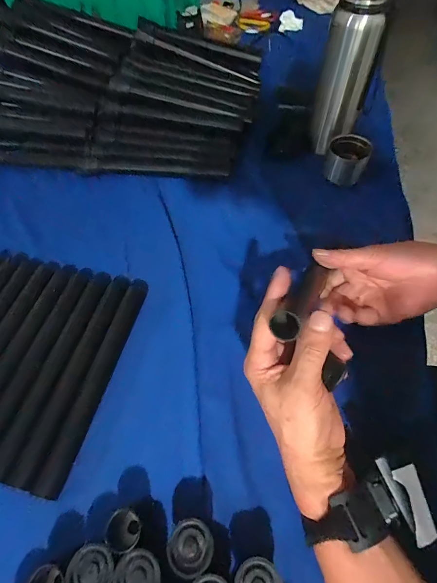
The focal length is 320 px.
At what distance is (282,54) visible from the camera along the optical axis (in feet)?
2.417

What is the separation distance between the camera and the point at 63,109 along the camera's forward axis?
1.884ft

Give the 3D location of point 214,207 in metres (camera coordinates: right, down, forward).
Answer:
(-0.006, -0.127, 0.486)

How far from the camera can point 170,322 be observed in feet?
1.293

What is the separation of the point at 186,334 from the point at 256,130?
37.5cm

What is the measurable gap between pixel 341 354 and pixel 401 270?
0.115 meters

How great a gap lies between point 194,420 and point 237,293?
15.3 centimetres

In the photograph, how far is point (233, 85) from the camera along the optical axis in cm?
59.7

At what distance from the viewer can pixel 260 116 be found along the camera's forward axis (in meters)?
0.567

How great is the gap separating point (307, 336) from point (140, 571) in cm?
21.7

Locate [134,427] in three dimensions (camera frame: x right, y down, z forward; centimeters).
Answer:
(-8.7, 14.1, 33.5)

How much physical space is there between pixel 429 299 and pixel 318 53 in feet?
2.367

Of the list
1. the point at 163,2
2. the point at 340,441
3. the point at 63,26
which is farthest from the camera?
the point at 163,2

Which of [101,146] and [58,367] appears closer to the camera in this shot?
[58,367]

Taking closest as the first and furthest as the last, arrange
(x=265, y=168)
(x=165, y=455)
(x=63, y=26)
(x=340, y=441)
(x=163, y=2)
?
1. (x=340, y=441)
2. (x=165, y=455)
3. (x=265, y=168)
4. (x=63, y=26)
5. (x=163, y=2)

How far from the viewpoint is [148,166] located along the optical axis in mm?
527

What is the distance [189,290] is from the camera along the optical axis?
0.401 m

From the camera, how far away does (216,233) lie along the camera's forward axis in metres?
0.466

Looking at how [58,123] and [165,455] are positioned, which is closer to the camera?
[165,455]

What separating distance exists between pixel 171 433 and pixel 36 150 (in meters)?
0.537

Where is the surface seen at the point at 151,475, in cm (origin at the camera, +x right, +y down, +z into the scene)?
(-6.2, 17.1, 29.9)

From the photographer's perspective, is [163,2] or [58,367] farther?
[163,2]

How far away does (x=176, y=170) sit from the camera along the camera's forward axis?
522mm
